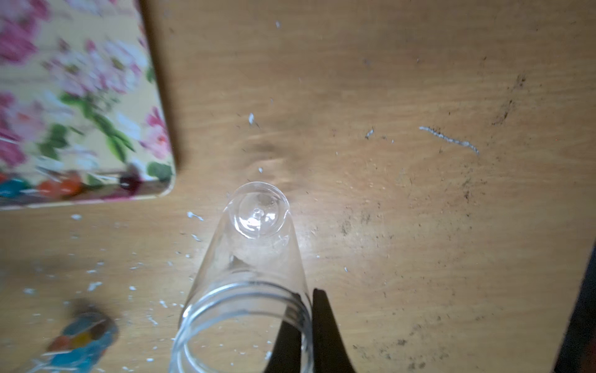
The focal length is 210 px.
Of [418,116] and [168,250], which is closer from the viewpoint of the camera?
[418,116]

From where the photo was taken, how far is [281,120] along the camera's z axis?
189 millimetres

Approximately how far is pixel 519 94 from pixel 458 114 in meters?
0.055

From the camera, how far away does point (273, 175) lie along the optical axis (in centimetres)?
20.3

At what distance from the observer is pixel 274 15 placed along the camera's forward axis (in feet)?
0.550

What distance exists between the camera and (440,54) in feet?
0.577

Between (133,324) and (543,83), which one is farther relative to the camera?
(133,324)

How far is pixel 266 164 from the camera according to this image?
20.0cm

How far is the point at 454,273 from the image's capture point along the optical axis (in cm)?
23.5

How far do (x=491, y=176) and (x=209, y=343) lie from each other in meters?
0.363

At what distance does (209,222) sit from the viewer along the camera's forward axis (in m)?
0.216

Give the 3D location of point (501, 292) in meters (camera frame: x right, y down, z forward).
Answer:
(0.233, 0.117, 0.243)

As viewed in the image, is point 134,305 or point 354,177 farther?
point 134,305

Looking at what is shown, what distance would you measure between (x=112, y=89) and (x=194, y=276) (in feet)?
0.612

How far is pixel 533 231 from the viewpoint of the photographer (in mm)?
222

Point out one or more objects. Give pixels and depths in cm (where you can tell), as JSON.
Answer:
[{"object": "flowered tray", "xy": [81, 97], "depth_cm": 18.0}, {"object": "clear jar", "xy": [252, 258]}]

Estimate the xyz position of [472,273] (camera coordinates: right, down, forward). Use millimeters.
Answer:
(193, 93, 235)

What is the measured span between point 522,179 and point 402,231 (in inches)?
4.89
